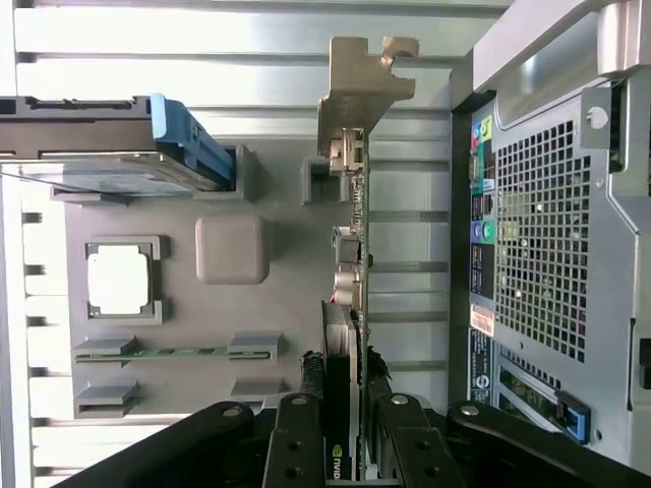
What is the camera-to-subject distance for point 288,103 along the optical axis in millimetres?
306

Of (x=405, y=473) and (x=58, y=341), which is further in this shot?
(x=58, y=341)

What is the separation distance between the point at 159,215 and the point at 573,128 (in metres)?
0.266

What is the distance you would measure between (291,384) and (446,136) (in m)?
0.227

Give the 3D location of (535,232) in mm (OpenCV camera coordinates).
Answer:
(113, -9, 214)

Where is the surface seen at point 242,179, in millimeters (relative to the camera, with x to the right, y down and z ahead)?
(-54, -45, 263)

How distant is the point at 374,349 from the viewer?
0.317 metres

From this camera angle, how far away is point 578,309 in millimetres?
180

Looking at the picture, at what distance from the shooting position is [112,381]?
303mm

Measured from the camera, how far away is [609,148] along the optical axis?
6.34 inches

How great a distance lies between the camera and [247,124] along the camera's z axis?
30.6 centimetres

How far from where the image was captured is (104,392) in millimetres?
291

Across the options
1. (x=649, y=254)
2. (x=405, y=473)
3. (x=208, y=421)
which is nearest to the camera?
(x=405, y=473)

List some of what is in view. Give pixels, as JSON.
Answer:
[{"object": "gpu", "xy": [355, 305]}]

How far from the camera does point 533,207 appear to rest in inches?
8.64

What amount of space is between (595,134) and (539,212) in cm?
5.8

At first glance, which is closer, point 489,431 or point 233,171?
point 489,431

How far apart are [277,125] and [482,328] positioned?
0.696 feet
